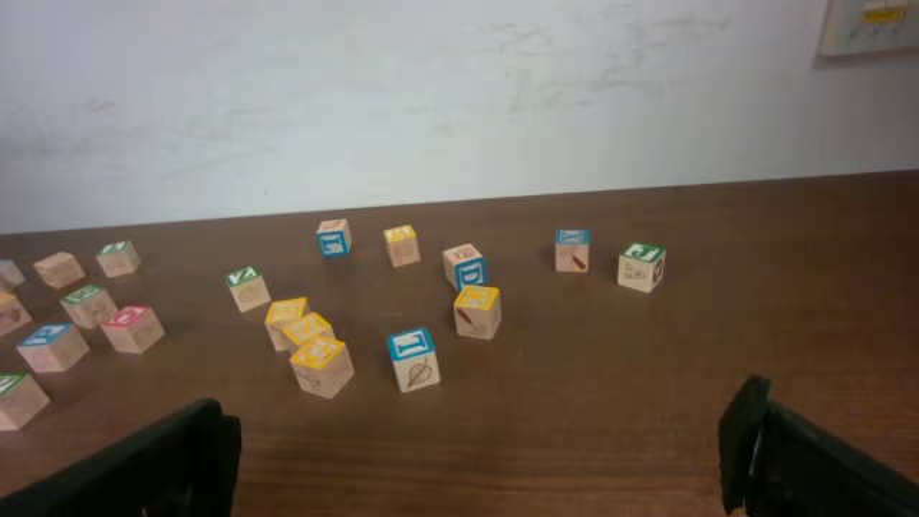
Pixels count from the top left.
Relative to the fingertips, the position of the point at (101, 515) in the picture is lower.
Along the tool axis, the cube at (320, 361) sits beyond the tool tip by 20.1 cm.
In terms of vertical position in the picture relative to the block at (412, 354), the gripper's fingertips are further down.
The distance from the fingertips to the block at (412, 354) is 23.9 cm.
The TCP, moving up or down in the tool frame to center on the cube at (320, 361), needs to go 13.6 cm down.
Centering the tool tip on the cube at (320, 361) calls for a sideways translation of 9.8 cm left.
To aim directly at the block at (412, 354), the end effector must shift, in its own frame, down.
